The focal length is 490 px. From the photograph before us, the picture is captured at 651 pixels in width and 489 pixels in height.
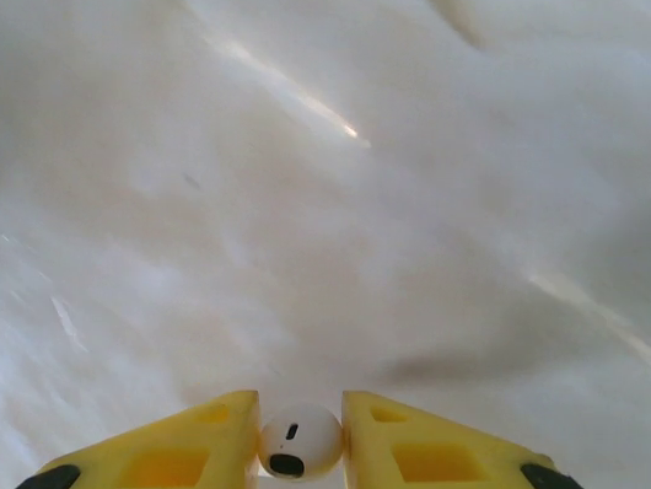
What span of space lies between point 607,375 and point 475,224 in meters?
0.040

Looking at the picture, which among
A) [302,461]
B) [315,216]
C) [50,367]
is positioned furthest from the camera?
[50,367]

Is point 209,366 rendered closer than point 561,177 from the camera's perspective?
No

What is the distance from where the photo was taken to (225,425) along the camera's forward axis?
75 mm

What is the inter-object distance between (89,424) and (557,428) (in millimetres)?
116

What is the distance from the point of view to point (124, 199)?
0.378ft

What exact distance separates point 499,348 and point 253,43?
84 millimetres

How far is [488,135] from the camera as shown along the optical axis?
3.83 inches

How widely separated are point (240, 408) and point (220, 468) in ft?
0.059

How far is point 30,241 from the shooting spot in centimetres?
12.3

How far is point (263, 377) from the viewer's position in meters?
0.116

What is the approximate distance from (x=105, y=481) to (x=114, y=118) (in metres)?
0.083

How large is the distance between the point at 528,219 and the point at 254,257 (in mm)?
59

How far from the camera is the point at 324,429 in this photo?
9.0cm

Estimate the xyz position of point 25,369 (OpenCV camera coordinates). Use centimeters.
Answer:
(-8.4, 3.5, 13.0)

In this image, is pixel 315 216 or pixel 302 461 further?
pixel 315 216

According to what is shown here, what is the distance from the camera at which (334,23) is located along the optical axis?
0.325ft

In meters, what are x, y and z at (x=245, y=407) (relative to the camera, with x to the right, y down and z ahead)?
(-0.014, 0.028, 0.082)

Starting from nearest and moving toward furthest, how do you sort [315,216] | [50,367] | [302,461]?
[302,461] < [315,216] < [50,367]

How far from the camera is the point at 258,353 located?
11.5 cm

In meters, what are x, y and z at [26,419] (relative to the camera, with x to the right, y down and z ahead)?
(-0.085, 0.050, 0.133)

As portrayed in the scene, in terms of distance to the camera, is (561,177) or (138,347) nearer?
(561,177)

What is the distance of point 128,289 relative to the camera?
11.9 cm
